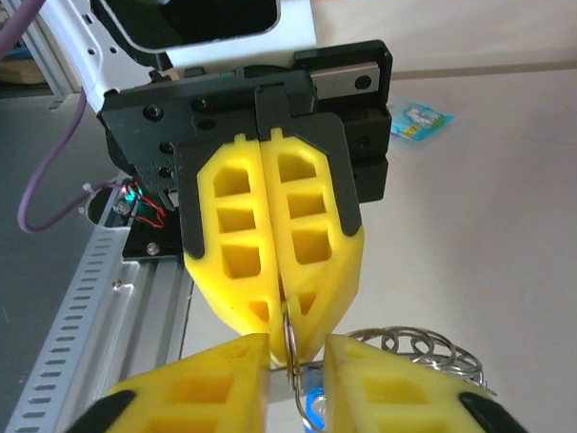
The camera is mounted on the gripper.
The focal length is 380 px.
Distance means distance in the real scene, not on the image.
The straight-line distance between pixel (66, 113) and pixel (518, 122) is 28.3 in.
Pixel (450, 159) lies at roughly 19.2 in from the camera.
As the crow flies, pixel (218, 365) to pixel (467, 255) is 14.5 in.
The depth of pixel (467, 255) is 15.0 in.
Pixel (518, 122) is at a depth of 21.1 in.
The Euclidean distance from pixel (450, 159) to pixel (468, 265) measures 6.7 in.
The camera is separated from pixel (66, 113) by 24.9 in.
